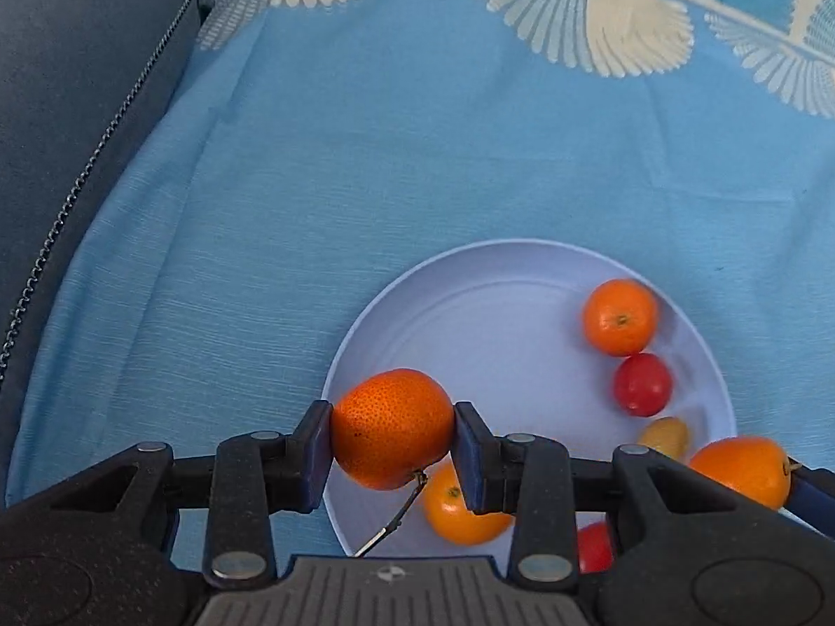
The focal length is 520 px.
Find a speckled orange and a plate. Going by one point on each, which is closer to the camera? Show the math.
Speckled orange: at (396, 425), depth ≈ 12.6 cm
Plate: at (485, 317), depth ≈ 24.4 cm
Depths: 12.6 < 24.4
Closer to the camera: speckled orange
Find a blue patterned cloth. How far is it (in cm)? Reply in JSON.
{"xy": [388, 96], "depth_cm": 32.0}
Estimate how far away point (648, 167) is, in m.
0.31
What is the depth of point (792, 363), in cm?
24.1
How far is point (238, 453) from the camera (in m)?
0.09
